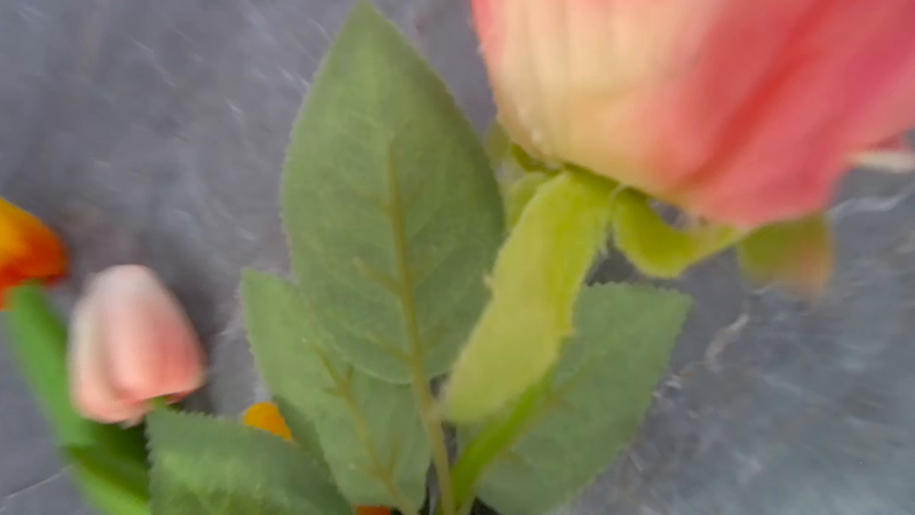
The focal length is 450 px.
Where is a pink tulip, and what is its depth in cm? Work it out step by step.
Pixel: (135, 346)
Edges: (87, 286), (152, 398)
Size in the image = √((152 - 87)² + (398 - 286)²) = 129 px
Real size ≈ 4.0 cm
Distance = focal length × real size / size in the image = 450 × 4.0 / 129 = 14.0 cm
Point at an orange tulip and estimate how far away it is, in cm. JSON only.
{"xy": [0, 249], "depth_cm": 15.9}
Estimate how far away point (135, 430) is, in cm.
14.1
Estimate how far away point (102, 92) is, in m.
0.18
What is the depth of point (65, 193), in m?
0.19
